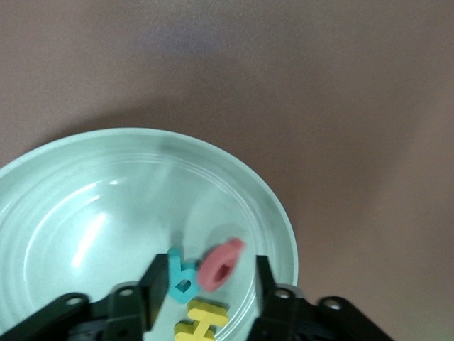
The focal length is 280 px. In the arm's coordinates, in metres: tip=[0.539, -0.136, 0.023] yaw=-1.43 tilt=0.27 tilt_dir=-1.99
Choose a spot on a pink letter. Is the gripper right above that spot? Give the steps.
Pink letter: pixel (222, 263)
Going straight down, the gripper lands at: (209, 269)
Gap right in the image: about 0.009 m
Gap up in the image: about 0.004 m
Image right, in the arm's axes = (cos(yaw), sin(yaw)) = (cos(-1.43), sin(-1.43)) = (0.140, -0.990)
Image up, in the arm's axes = (-sin(yaw), cos(yaw)) = (0.990, 0.140)
Move = gap right * image right + gap up * image up = 0.009 * (0.140, -0.990) + 0.004 * (0.990, 0.140) = (0.005, -0.008) m
New position = tip + move = (0.539, -0.136) + (0.005, -0.008) = (0.544, -0.144) m
Length of the move = sqrt(0.005^2 + (-0.008)^2) = 0.009 m
Lined up (within 0.02 m)? 0.009 < 0.02, so yes
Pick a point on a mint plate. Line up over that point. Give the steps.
Mint plate: pixel (85, 206)
Going straight down, the gripper lands at: (209, 269)
Gap right in the image: about -0.070 m
Gap up in the image: about 0.044 m
Image right, in the arm's axes = (cos(yaw), sin(yaw)) = (cos(-1.43), sin(-1.43)) = (0.140, -0.990)
Image up, in the arm's axes = (-sin(yaw), cos(yaw)) = (0.990, 0.140)
Move = gap right * image right + gap up * image up = -0.070 * (0.140, -0.990) + 0.044 * (0.990, 0.140) = (0.034, 0.075) m
New position = tip + move = (0.539, -0.136) + (0.034, 0.075) = (0.573, -0.061) m
Length of the move = sqrt(0.034^2 + 0.075^2) = 0.082 m
Lined up to begin with (within 0.02 m)? 0.082 >= 0.02, so no
